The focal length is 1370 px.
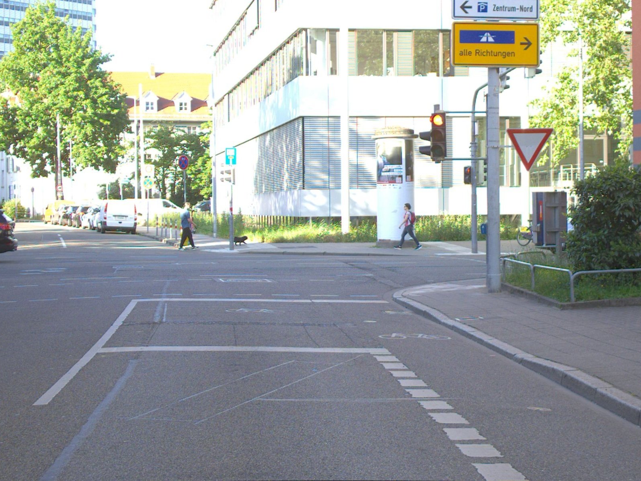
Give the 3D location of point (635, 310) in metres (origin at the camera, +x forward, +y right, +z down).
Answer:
(19.36, 4.45, 0.98)

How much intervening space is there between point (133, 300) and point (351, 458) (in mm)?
14913

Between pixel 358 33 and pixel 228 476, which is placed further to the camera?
pixel 358 33

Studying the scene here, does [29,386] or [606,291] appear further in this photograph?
[606,291]

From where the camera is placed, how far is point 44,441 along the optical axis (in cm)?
903

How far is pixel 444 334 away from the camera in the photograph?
58.2ft

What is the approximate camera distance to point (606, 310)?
19.4m

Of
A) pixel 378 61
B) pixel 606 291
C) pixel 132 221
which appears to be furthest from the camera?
pixel 132 221

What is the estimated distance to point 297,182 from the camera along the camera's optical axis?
6465 centimetres

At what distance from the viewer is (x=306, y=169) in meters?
61.5

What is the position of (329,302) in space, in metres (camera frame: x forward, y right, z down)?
(23.16, 0.16, 1.04)

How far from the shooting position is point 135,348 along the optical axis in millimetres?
15143

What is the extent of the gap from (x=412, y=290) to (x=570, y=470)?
59.5ft

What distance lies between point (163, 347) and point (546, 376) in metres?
4.30

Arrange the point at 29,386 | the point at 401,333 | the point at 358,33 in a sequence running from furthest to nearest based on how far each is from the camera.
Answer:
the point at 358,33 > the point at 401,333 > the point at 29,386

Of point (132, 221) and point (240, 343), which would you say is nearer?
point (240, 343)

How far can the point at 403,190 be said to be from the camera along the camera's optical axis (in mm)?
47942

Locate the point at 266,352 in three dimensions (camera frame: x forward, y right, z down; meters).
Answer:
(14.82, -0.58, 1.21)

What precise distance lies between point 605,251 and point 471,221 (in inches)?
1300

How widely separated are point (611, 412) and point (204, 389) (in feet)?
11.2

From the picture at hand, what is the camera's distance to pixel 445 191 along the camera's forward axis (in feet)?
195

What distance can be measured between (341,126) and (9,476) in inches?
2019

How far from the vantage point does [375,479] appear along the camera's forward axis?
791 centimetres
